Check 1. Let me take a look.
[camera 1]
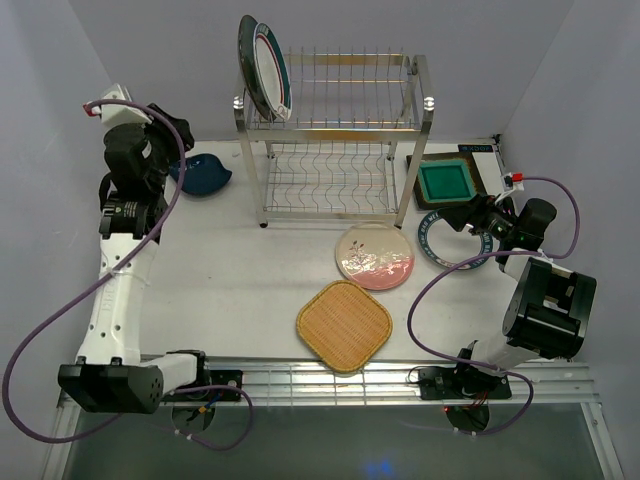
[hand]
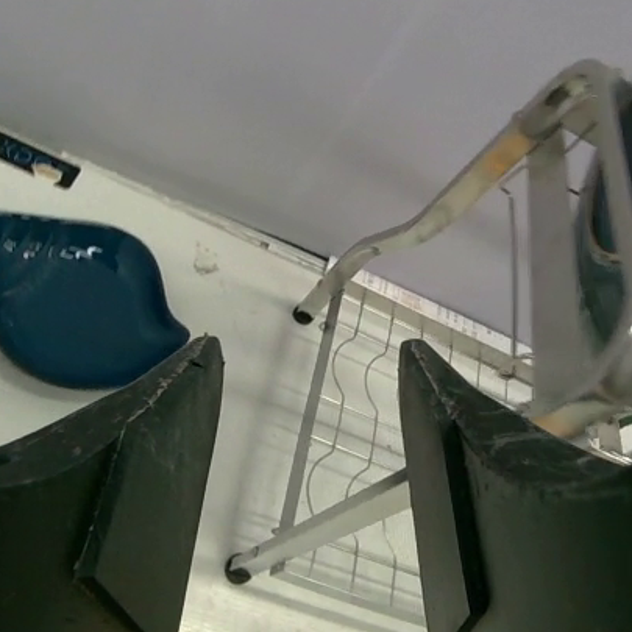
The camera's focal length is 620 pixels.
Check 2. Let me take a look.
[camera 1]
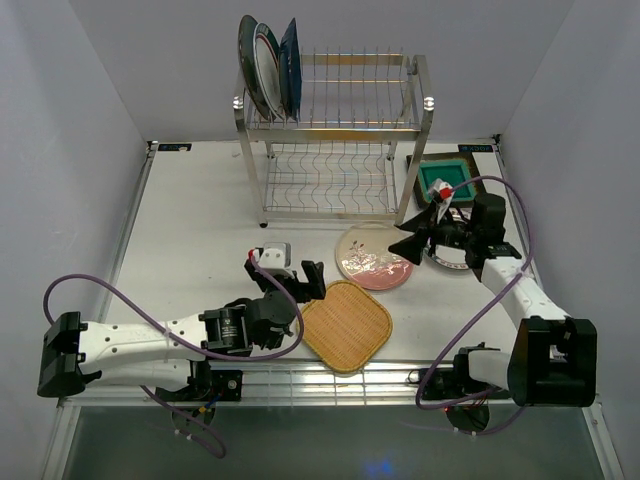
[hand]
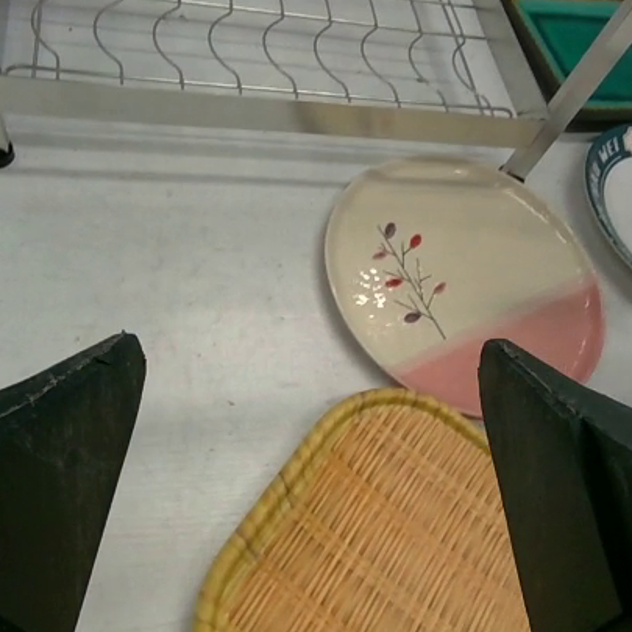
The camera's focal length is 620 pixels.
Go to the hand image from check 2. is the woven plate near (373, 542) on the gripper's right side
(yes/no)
Yes
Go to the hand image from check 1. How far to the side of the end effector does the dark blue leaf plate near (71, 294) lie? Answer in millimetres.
219 millimetres left
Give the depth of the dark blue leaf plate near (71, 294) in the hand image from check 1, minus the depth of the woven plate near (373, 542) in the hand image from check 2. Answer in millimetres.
199 millimetres
